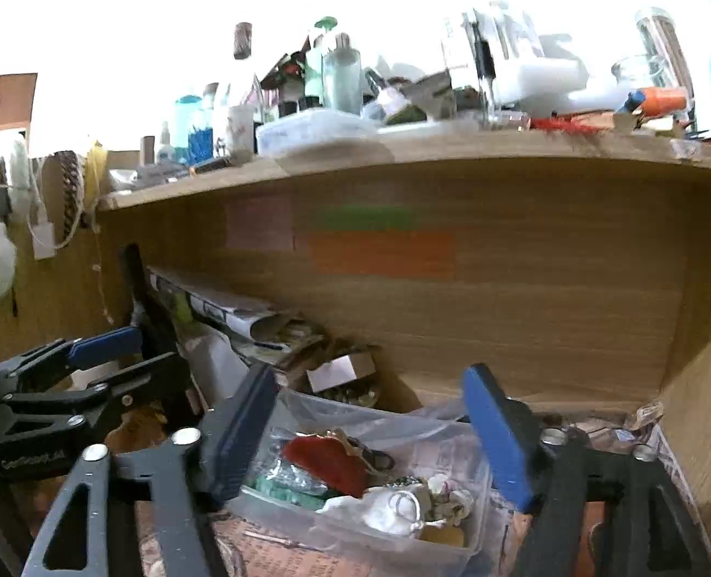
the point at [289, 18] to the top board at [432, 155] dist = 459mm.
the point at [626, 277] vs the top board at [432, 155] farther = The point at [626, 277].
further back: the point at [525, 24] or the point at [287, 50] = The point at [287, 50].
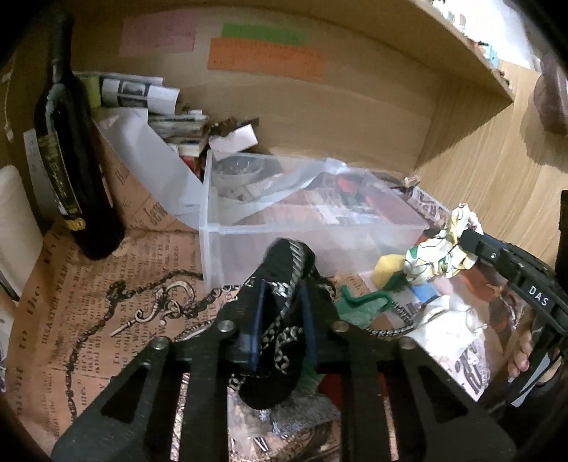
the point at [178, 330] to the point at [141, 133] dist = 227mm.
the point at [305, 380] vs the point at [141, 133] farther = The point at [141, 133].
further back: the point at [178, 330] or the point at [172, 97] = The point at [172, 97].
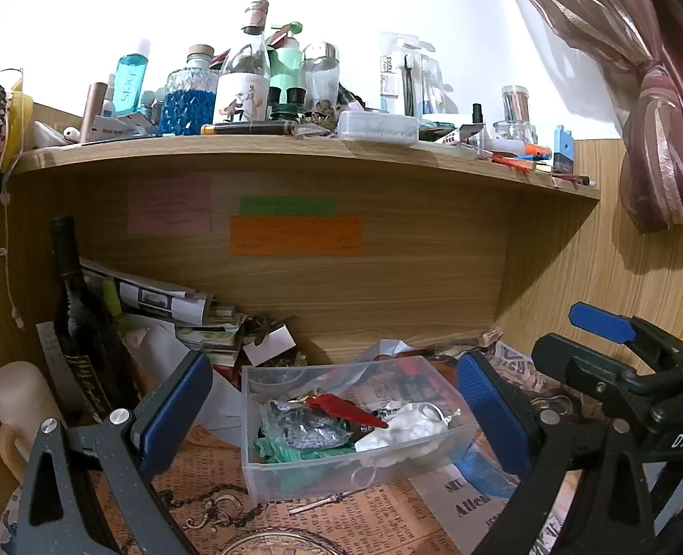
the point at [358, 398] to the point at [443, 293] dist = 254mm.
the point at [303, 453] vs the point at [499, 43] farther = The point at [499, 43].
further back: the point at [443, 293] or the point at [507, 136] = The point at [443, 293].
